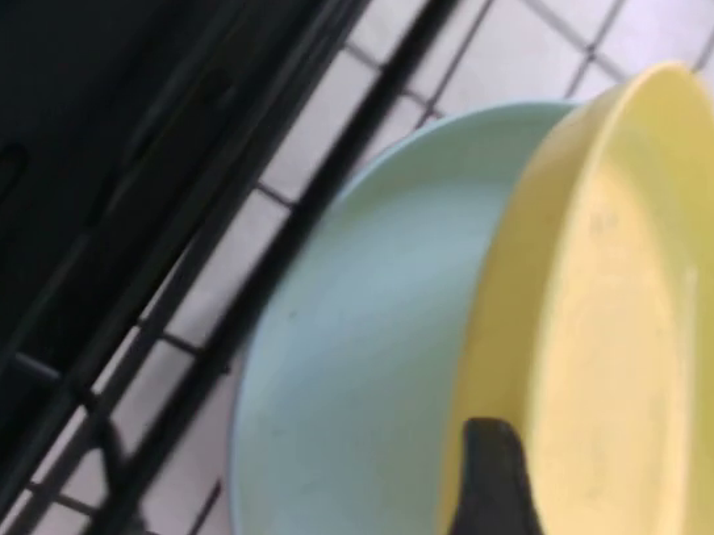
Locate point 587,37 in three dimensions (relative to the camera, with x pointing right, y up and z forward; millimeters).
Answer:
(80, 80, 279)

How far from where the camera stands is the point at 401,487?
247 millimetres

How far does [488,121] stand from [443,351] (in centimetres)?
7.2

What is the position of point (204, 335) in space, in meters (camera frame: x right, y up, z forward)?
(-0.043, -0.020, 0.229)

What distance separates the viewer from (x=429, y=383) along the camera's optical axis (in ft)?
0.820

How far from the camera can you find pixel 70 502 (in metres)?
0.215

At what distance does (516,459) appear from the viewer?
0.324 feet

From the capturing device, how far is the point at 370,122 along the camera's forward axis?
0.247 meters

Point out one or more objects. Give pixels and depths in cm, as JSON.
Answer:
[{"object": "pale blue plate", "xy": [349, 391], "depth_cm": 24.1}]

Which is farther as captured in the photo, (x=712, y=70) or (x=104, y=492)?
(x=712, y=70)

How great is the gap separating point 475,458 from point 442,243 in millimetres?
159

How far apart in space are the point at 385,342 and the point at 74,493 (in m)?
0.097

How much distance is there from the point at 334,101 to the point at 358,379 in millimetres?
85

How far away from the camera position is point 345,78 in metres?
0.246

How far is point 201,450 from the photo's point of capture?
9.04 inches

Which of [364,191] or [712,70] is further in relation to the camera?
[712,70]

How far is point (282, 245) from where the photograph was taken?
0.772 feet
